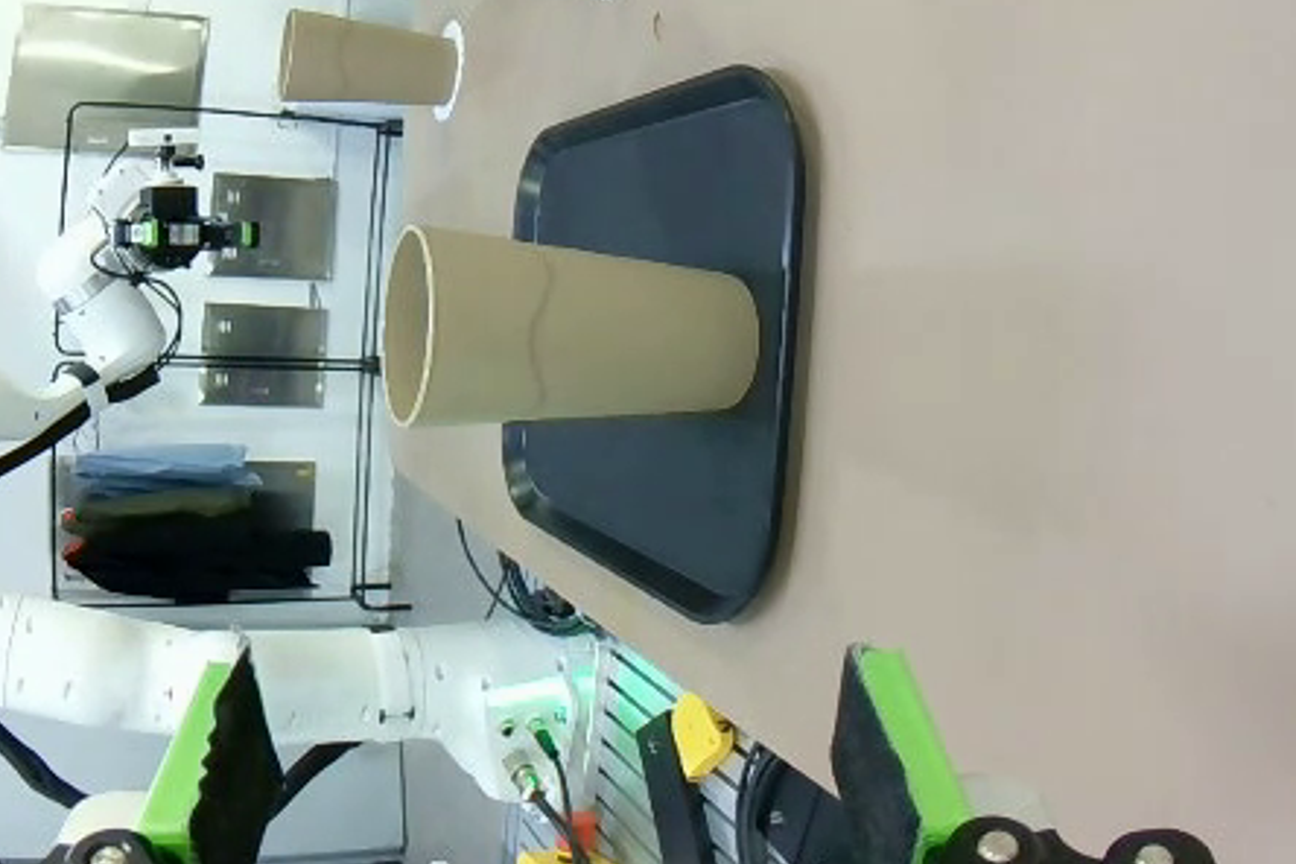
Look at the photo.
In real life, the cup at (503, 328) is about 17.0 centimetres long.
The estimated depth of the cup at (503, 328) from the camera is 42.2 centimetres.
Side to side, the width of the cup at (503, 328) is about 7.0 centimetres.
